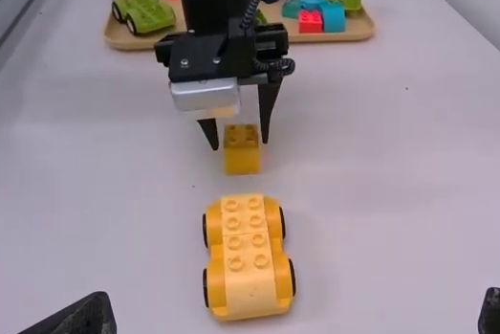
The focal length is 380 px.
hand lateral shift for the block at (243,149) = 0.049 m left
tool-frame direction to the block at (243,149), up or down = down
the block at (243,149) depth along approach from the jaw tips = 0.244 m
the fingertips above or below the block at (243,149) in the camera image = below
